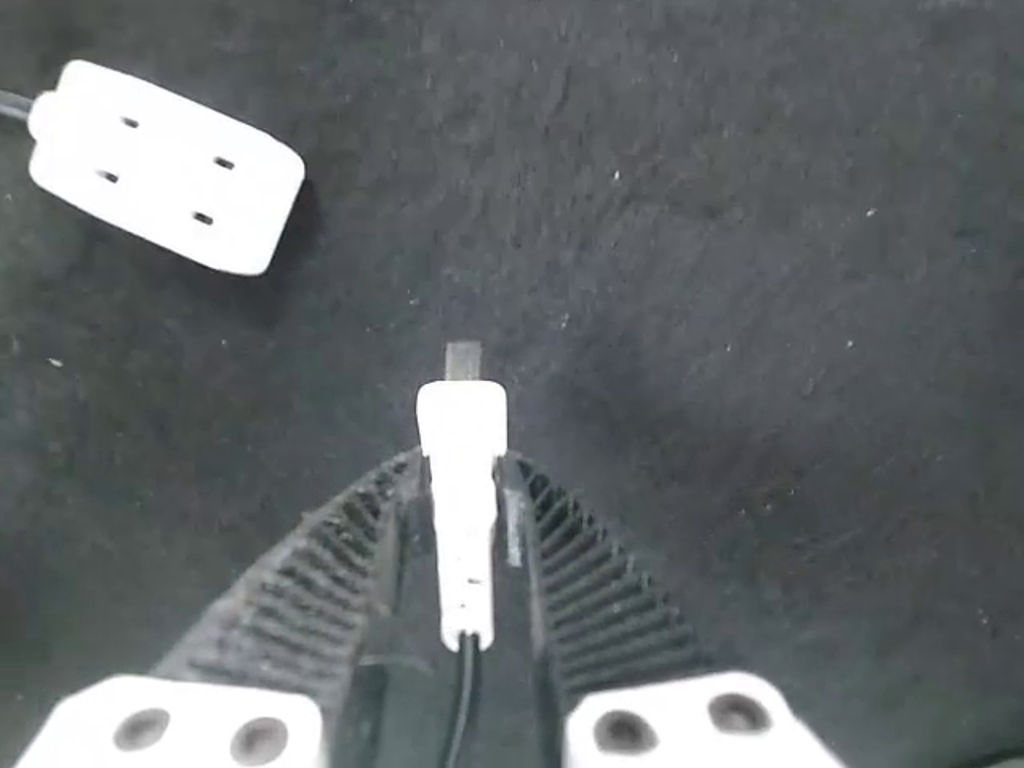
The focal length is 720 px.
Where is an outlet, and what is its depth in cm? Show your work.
Location: (168, 165)
Edge pixels: (131, 231), (188, 99)
Span in the image = sqrt((188 - 131)**2 + (231 - 99)**2) = 144 px
True span ~ 2.9 cm
Distance from the camera = focal length * true span / span in the image = 720 * 2.9 / 144 = 14.5 cm
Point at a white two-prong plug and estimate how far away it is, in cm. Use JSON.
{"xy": [460, 432], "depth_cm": 11.8}
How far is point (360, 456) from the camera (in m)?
0.17
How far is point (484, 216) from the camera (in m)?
0.17
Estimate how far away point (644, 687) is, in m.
0.08
